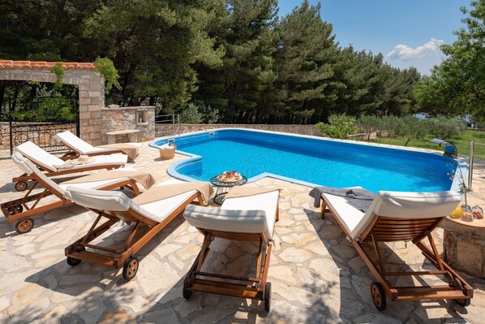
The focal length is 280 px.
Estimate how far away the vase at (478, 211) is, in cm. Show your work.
Opposite edges: (477, 204), (477, 219)
Actual size ~ 17.0 cm
Size in pixels = 219 - 204 = 15 px
Distance = focal length * actual size / size in pixels = 280 * 17.0 / 15 = 317.3 cm
